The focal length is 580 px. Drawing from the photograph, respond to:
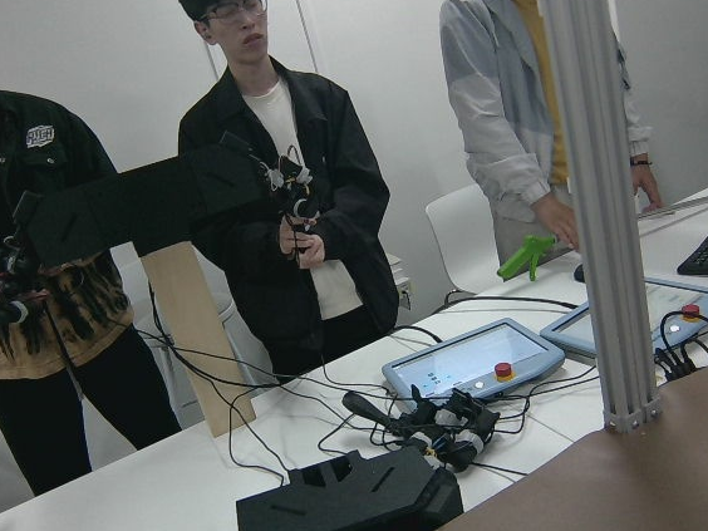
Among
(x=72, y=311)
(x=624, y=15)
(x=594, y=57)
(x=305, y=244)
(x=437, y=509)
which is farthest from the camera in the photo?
(x=624, y=15)

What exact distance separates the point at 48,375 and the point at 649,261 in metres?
1.518

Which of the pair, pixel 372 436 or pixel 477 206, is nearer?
pixel 372 436

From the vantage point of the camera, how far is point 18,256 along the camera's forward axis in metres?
0.997

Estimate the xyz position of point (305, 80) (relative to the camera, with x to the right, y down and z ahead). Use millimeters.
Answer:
(-127, -484, 1538)

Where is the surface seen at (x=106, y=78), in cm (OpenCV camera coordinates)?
(-90.6, -68.4, 212.0)

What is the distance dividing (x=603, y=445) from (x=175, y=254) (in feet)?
2.503

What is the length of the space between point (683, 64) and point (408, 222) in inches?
51.81

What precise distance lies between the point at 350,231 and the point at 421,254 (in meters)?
1.437

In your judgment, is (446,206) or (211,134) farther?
(446,206)

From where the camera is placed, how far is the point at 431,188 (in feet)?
9.274

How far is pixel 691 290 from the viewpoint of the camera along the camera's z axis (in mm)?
1157

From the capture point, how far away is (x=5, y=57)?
1.991 m

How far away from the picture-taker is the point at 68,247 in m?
0.985

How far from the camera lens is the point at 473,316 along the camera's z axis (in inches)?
53.39

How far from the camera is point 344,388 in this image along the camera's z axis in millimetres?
1203

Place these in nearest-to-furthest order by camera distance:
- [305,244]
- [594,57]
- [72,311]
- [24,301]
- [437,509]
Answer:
[594,57], [437,509], [24,301], [305,244], [72,311]

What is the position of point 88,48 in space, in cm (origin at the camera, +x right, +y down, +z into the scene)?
(-95.4, -78.1, 208.4)

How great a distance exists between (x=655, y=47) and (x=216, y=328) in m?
2.195

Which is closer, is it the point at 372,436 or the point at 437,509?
the point at 437,509

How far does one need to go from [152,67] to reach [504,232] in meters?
1.430

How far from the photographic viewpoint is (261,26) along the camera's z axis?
1376 mm

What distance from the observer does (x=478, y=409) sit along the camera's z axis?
93.4 cm
